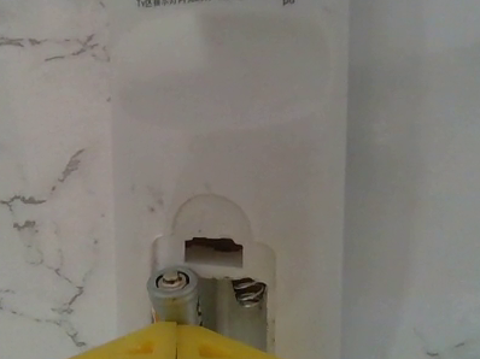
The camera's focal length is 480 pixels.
1. Sliding a ruler held flat across the picture from its top edge downward, which of the white remote located at (x=229, y=115) or the bare spring located at (x=245, y=293) does the ruler reach first?
the white remote
2. Turn the image a quarter turn counterclockwise. Which of the white remote located at (x=229, y=115) or the bare spring located at (x=245, y=293) would then be further left?
the white remote
